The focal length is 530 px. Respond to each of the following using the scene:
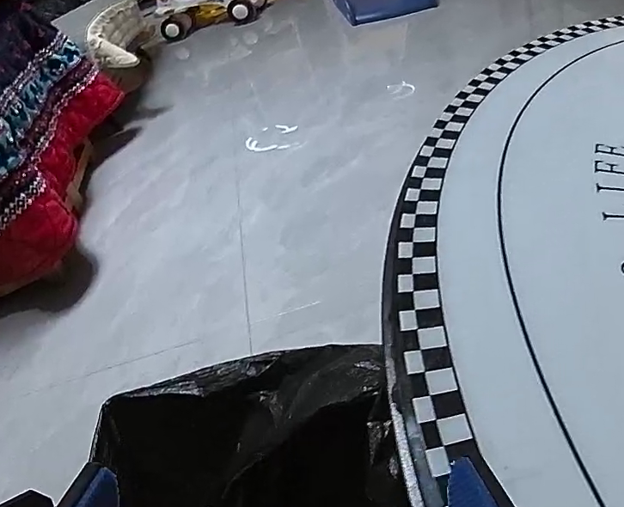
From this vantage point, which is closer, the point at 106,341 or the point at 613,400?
the point at 613,400

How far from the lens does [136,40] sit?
2.06m

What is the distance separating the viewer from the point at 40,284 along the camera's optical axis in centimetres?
113.6

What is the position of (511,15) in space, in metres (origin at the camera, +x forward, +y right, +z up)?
(1.646, 0.703, 0.860)

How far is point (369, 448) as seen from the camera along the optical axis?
348 millimetres

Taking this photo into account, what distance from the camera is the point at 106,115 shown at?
150.7 cm

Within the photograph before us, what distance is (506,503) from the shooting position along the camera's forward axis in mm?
88

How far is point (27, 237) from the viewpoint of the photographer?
36.97 inches

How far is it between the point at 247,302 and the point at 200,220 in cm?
31.7

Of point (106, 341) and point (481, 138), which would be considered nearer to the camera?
point (481, 138)

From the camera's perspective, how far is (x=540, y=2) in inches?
68.02

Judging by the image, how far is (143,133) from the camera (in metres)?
1.64

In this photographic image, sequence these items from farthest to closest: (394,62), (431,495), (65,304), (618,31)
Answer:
(394,62), (65,304), (618,31), (431,495)

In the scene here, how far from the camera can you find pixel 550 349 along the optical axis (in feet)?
0.66

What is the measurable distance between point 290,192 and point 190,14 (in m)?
1.93

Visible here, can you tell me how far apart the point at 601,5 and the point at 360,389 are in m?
1.95

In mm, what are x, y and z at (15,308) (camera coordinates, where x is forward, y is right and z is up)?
(1097, -693, -109)

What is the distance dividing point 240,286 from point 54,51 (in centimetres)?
97.9

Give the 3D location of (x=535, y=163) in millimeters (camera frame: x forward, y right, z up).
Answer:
(296, 133, 57)

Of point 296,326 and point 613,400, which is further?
point 296,326

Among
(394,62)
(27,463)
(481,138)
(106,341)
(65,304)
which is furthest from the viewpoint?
(394,62)

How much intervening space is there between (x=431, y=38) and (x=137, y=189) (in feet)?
3.44

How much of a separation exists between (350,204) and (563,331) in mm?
828
